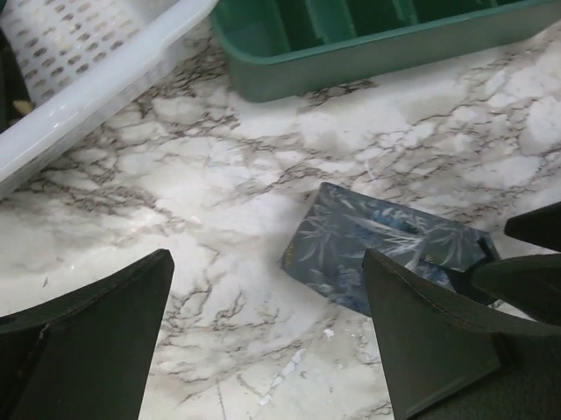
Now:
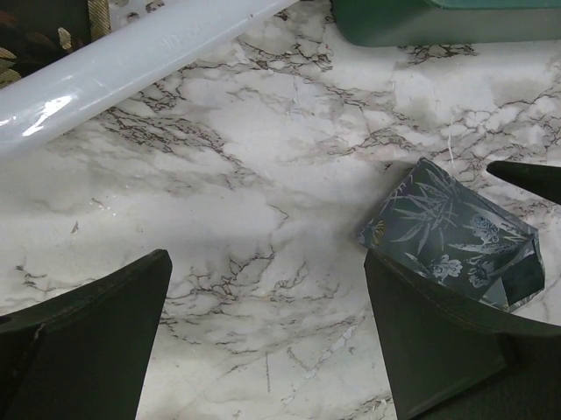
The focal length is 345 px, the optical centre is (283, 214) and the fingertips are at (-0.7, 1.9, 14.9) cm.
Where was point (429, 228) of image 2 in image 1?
[323, 242]
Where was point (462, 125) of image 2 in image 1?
[377, 148]
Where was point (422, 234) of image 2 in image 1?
[319, 249]
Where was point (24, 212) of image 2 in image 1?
[7, 274]
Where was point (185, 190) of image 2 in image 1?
[128, 242]
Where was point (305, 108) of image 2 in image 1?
[221, 160]
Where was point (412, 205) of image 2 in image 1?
[309, 225]
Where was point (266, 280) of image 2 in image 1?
[207, 311]
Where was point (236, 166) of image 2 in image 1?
[168, 217]
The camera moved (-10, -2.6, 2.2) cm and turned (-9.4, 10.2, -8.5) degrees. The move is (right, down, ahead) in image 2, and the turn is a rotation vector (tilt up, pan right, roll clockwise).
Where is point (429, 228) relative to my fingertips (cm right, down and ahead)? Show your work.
Match in image 1: (323, 242)
Lens distortion: small
Corrected for the turn = (323, 242) rotated by (9.4, -10.2, 8.5) degrees = (261, 186)
Shift in x = 261 - 429 = -168 px
Pixels from centre = 261 - 283 = -22 px
Depth = (focal length * move right - pixels from centre * move ahead) / shift = (345 * (-10) - (-22) * 2.2) / (-168) = (-3450 - (-48.4)) / (-168) = -3401.6 / (-168) = 20.2 cm
Right of the camera = (x - centre x) * depth / focal length = (429 - 283) * 20.2 / 345 = 8.5 cm
Down from the camera = (y - centre y) * depth / focal length = (228 - 214) * 20.2 / 345 = 0.8 cm
Offset = (right, down, depth) - fingertips = (8.5, 0.8, 20.2) - (-0.7, 1.9, 14.9) = (9.2, -1.1, 5.3) cm
Would closing now pinch that exact spot? no
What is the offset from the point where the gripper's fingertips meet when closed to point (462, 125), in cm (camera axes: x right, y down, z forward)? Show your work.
Match in image 1: (377, 148)
Lens distortion: small
Corrected for the turn = (377, 148) rotated by (9.4, -10.2, 8.5) degrees = (329, 101)
Shift in x = 329 - 462 = -133 px
Pixels from centre = 329 - 283 = 46 px
Depth = (focal length * move right - pixels from centre * move ahead) / shift = (345 * (-10) - 46 * 2.2) / (-133) = (-3450 - 101.2) / (-133) = -3551.2 / (-133) = 26.7 cm
Right of the camera ≈ 14.0 cm
Down from the camera ≈ -7.0 cm
Offset = (right, down, depth) - fingertips = (14.0, -7.0, 26.7) - (-0.7, 1.9, 14.9) = (14.7, -8.9, 11.8) cm
Would closing now pinch that exact spot? no
